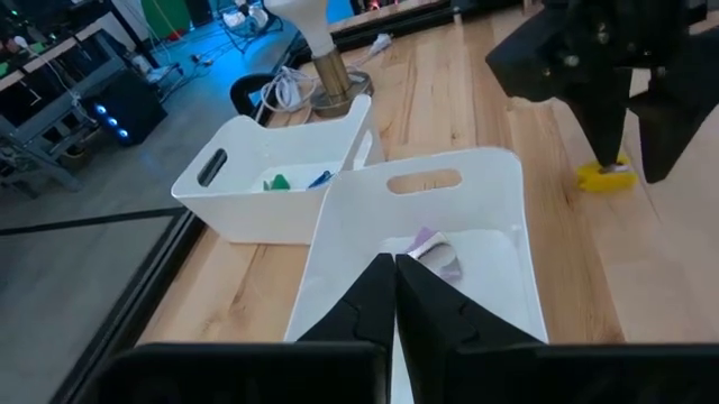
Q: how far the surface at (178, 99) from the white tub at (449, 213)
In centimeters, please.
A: 394.0 cm
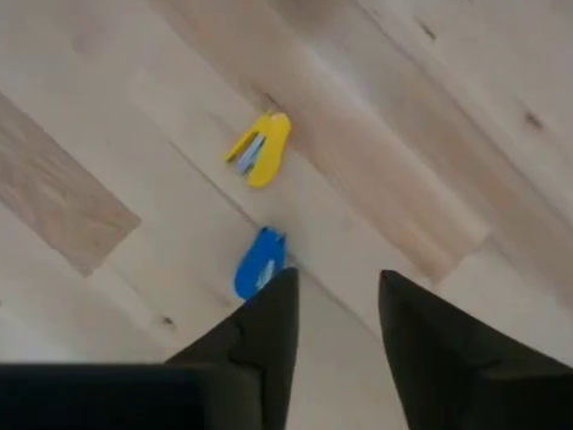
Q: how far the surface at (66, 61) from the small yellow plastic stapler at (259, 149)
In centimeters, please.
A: 11.4 cm
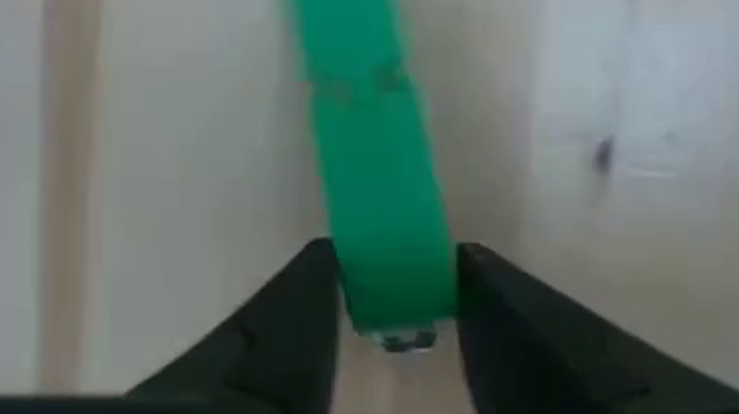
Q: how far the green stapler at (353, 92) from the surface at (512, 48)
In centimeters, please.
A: 3.2 cm
